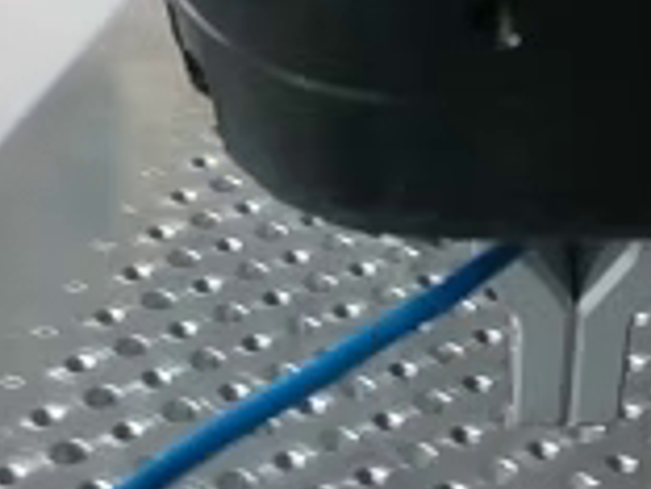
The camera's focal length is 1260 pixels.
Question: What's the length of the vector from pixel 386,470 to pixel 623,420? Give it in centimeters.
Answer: 7

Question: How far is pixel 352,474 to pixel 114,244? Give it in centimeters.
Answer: 11

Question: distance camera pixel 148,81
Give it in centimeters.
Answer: 45

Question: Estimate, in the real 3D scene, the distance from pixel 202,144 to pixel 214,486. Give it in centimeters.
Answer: 15

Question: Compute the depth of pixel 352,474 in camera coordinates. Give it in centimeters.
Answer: 30

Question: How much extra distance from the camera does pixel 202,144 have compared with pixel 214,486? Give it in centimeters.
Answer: 12

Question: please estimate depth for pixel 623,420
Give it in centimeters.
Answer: 32

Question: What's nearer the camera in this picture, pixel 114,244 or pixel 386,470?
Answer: pixel 386,470

